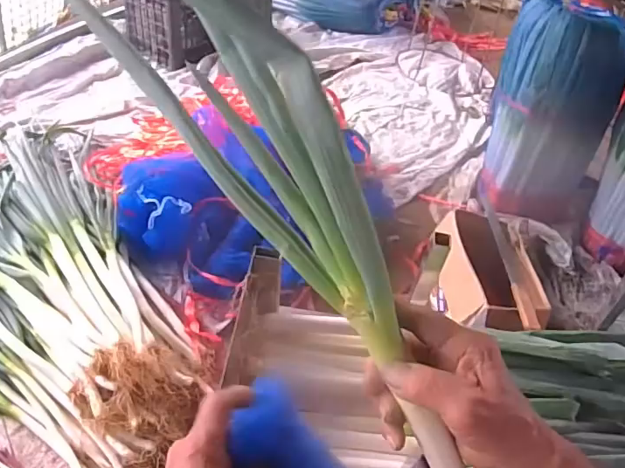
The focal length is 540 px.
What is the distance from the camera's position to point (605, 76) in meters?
1.155

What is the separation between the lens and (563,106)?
1214mm

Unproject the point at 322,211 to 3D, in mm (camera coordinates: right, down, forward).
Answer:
(6, -14, 340)

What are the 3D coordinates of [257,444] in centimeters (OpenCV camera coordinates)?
(-3.9, 15.0, 36.2)

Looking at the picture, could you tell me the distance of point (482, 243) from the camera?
1105 mm

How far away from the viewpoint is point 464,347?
33.9 cm

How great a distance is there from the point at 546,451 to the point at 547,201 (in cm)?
124.7

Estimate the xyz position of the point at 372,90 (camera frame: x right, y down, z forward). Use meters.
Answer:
(0.213, -0.517, 1.878)

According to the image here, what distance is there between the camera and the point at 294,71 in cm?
31.7

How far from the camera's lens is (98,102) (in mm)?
1671

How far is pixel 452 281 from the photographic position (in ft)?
3.475

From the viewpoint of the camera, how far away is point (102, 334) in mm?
922

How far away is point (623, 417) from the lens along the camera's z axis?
72.1 cm
